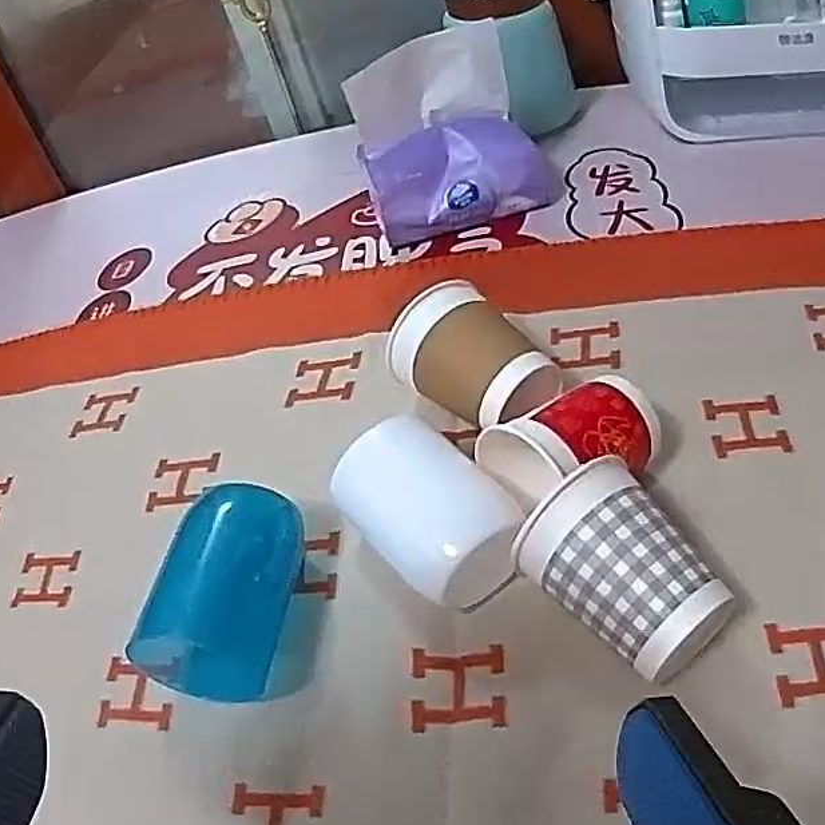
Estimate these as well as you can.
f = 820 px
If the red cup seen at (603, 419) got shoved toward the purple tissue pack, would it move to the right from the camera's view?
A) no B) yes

A

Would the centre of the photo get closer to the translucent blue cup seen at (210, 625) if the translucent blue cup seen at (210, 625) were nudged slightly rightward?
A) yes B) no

A

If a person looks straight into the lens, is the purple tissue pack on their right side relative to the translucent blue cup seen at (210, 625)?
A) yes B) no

B

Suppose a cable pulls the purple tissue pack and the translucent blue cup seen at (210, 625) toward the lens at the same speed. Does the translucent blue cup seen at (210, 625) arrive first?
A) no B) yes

B

